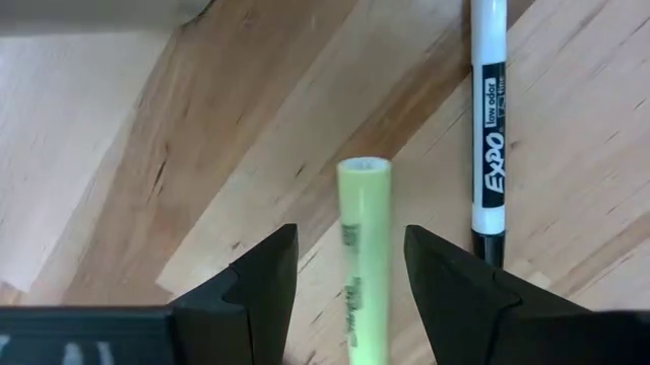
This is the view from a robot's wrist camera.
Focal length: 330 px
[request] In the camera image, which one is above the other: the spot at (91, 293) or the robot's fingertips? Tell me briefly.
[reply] In the camera image, the robot's fingertips are above the spot at (91, 293).
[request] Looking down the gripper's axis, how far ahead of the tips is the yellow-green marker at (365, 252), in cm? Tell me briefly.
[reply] Around 0.7 cm forward.
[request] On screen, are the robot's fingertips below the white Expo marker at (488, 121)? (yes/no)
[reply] Yes.
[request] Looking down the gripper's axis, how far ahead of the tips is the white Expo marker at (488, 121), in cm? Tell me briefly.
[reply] Around 1.2 cm forward.
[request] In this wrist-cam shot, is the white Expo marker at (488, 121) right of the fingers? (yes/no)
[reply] Yes
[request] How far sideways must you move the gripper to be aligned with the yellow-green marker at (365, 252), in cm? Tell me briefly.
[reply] 0.4 cm to the right.
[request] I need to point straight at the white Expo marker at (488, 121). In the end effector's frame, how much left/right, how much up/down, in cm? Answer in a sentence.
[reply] The gripper should go 4.3 cm to the right and 3.8 cm up.
